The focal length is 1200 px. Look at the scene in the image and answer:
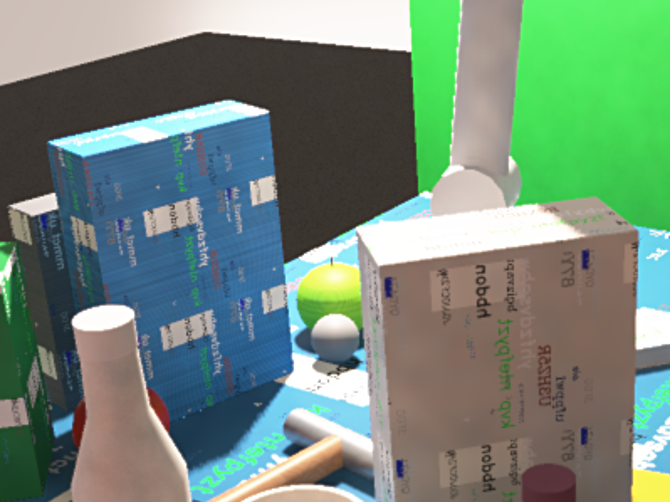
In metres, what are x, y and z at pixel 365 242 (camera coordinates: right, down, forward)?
(0.018, -0.005, 0.699)

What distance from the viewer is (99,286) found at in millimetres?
928

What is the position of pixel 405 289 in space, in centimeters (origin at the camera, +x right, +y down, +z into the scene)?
(3.9, 2.2, 67.1)

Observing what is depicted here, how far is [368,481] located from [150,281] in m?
0.231

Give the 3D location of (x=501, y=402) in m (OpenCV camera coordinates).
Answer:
(0.099, 0.090, 0.708)

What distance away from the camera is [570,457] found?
730 mm

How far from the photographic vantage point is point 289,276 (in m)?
1.273

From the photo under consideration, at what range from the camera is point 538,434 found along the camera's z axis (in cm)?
72.0

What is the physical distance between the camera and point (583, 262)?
68.6 cm

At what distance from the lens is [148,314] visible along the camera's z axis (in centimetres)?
95.4

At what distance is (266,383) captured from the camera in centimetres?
104.4

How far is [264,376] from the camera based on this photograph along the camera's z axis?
1.040 meters

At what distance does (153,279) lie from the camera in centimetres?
94.9
